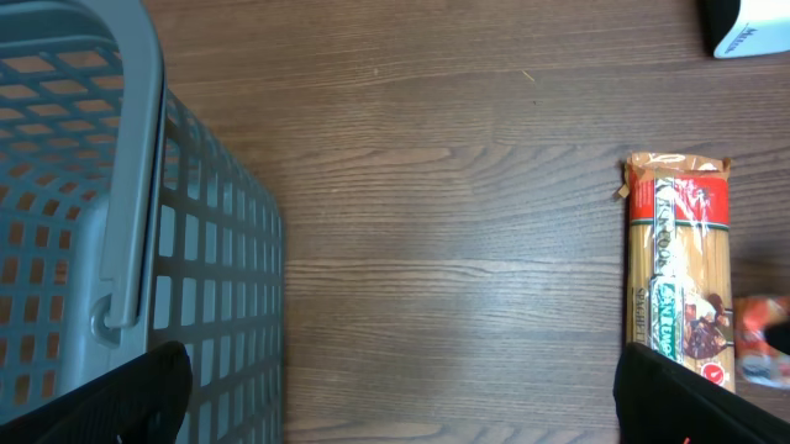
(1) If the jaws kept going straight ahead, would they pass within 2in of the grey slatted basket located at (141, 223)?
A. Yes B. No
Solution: B. No
